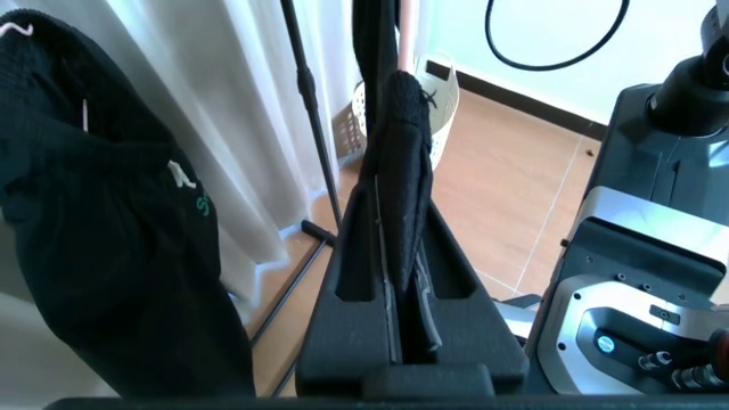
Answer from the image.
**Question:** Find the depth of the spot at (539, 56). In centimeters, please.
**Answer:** The camera is 144.8 cm from the spot at (539, 56).

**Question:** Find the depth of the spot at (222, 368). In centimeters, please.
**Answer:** The camera is 52.0 cm from the spot at (222, 368).

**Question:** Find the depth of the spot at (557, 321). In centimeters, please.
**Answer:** The camera is 39.9 cm from the spot at (557, 321).

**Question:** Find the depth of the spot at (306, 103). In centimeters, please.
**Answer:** The camera is 70.7 cm from the spot at (306, 103).

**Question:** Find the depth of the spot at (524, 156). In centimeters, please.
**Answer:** The camera is 156.5 cm from the spot at (524, 156).

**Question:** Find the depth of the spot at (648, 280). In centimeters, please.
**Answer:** The camera is 42.5 cm from the spot at (648, 280).

